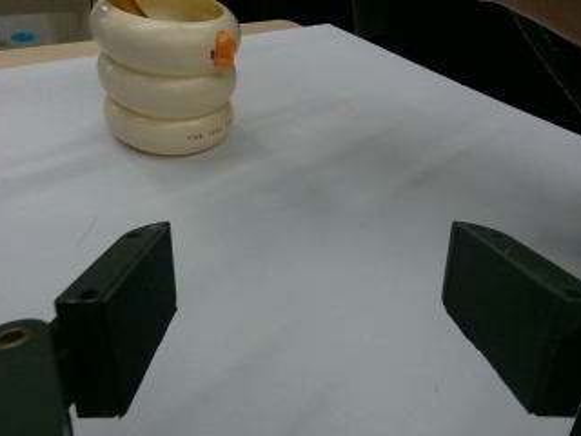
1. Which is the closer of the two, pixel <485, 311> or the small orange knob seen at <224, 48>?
Closer: pixel <485, 311>
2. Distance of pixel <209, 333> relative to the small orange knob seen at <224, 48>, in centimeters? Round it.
Around 18 centimeters, point to point.
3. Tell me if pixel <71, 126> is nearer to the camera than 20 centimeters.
No
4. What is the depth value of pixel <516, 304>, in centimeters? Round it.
Estimated at 8 centimeters.
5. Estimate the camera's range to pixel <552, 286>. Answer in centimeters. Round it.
Close to 7 centimeters.
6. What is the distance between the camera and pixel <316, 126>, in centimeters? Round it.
Pixel <316, 126> sits about 39 centimeters away.
